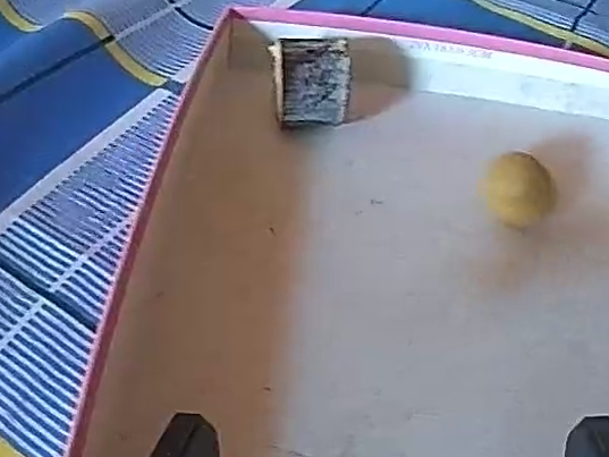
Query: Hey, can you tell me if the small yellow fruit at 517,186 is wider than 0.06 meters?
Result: no
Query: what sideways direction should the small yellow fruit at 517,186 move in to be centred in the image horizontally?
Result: left
